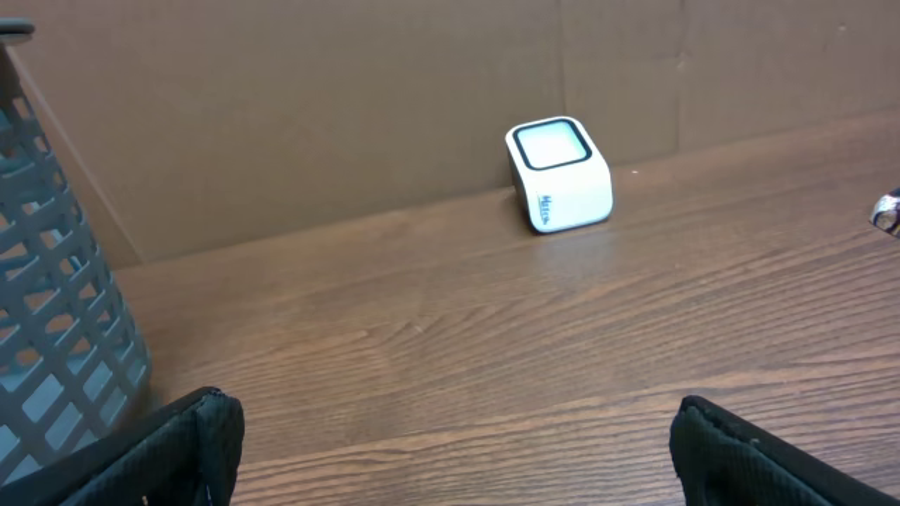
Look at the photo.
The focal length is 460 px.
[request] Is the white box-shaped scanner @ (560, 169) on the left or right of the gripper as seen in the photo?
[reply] right
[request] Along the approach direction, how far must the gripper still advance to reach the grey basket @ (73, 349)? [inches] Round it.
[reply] 6 inches
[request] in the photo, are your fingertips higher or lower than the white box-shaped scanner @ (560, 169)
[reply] lower
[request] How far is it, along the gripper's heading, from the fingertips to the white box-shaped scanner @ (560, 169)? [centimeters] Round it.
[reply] 39 centimeters
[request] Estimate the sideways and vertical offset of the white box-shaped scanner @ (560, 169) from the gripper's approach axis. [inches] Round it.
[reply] right by 4 inches, down by 2 inches
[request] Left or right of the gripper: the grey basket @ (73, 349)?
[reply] left
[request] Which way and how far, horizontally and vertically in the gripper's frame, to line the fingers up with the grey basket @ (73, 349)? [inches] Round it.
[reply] left by 9 inches, down by 4 inches
